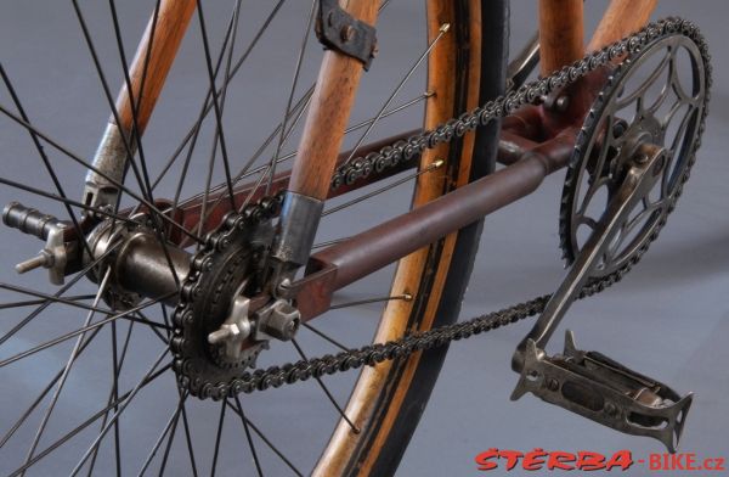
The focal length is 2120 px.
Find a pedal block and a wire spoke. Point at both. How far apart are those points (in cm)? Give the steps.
Pedal block: pixel (604, 392), depth ≈ 113.1 cm
Wire spoke: pixel (66, 370), depth ≈ 102.5 cm
Offset in the image plane ≈ 27.3 cm
Depth offset = 113.1 - 102.5 = 10.6 cm
Straight-line distance = sqrt(offset in the image plane^2 + depth offset^2) = sqrt(27.3^2 + 10.6^2) = 29.3 cm
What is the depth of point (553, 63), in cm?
118.4
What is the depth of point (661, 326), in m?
1.44
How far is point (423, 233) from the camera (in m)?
1.06
